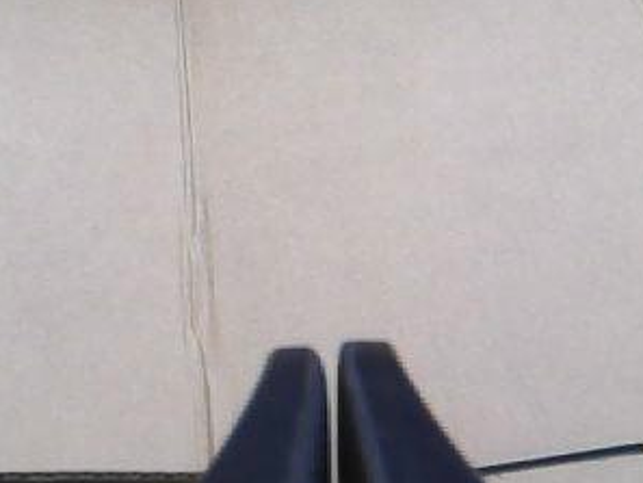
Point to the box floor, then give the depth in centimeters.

x=392, y=109, 38.2 cm

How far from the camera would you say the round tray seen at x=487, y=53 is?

not found

